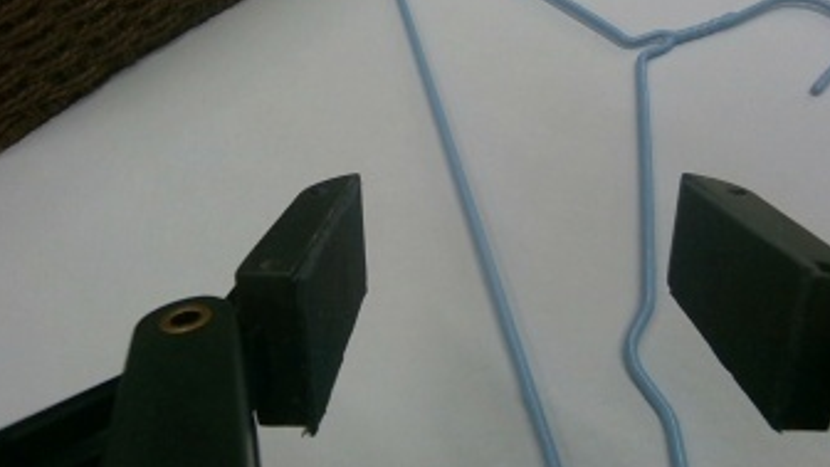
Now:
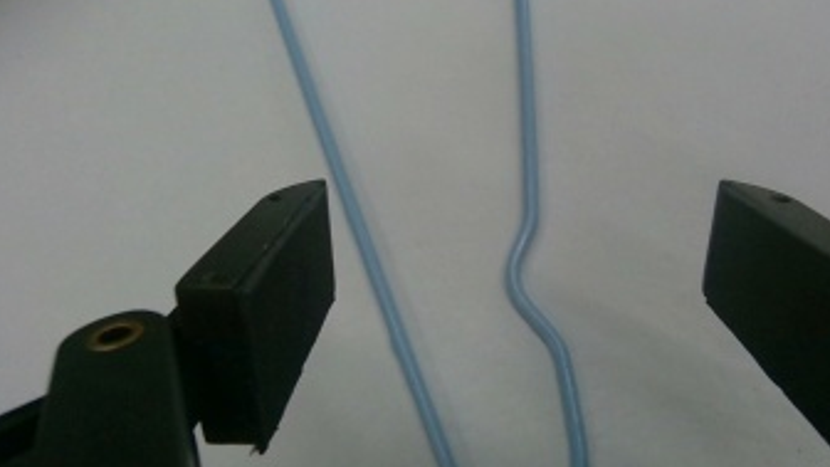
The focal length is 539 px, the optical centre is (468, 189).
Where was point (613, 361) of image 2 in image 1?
[718, 437]
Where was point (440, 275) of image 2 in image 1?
[565, 339]
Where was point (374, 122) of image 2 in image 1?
[511, 200]
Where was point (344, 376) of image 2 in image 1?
[476, 415]
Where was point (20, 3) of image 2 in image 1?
[211, 58]
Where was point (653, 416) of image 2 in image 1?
out of view
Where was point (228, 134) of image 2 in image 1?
[382, 192]
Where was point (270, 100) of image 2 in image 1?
[420, 168]
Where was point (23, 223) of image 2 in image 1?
[200, 241]
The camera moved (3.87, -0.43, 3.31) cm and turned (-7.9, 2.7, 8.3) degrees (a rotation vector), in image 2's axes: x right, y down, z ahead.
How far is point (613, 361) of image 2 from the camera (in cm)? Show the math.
Match in image 1: (718, 437)
Lens distortion: small
Without the rotation = (718, 437) rotated by (7.9, -2.7, -8.3) degrees = (703, 314)
Shift in x = 703 - 613 = 90 px
Pixels from centre = 703 - 468 = 235 px
Depth = (focal length * move right - pixels from centre * move ahead) / shift = (539 * 3.87 - 235 * 3.31) / 90 = (2085.93 - 777.85) / 90 = 1308.08 / 90 = 14.5 cm
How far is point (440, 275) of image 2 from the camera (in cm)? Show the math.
Match in image 1: (565, 339)
Lens distortion: small
Without the rotation = (565, 339) rotated by (7.9, -2.7, -8.3) degrees = (551, 248)
Shift in x = 551 - 440 = 111 px
Pixels from centre = 551 - 468 = 83 px
Depth = (focal length * move right - pixels from centre * move ahead) / shift = (539 * 3.87 - 83 * 3.31) / 111 = (2085.93 - 274.73) / 111 = 1811.2 / 111 = 16.3 cm
